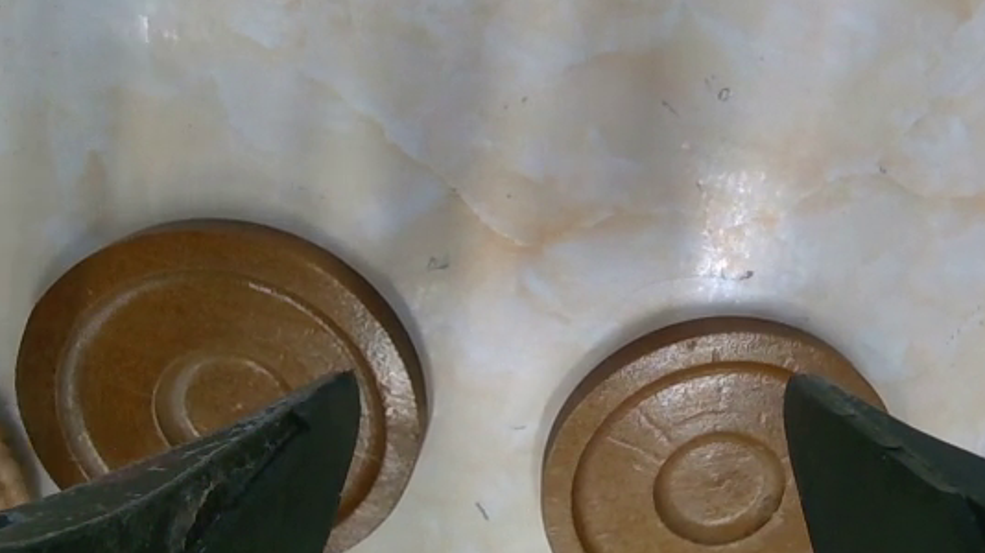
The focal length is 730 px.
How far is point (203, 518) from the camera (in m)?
0.09
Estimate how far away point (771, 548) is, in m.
0.23
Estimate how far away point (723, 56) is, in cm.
18.5
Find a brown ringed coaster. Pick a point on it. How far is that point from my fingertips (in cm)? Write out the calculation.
Where the fingertips would meet: at (570, 377), depth ≈ 14.9 cm
Brown ringed coaster: at (179, 329), depth ≈ 19.3 cm
Ahead = object depth − fingertip depth = 19.3 − 14.9 = 4.4 cm
Right of the fingertips ≈ -10.6 cm
Down from the fingertips ≈ -0.7 cm
Distance = √(ahead² + right² + down²) = √(4.4² + (-10.6)² + (-0.7)²) = 11.5 cm
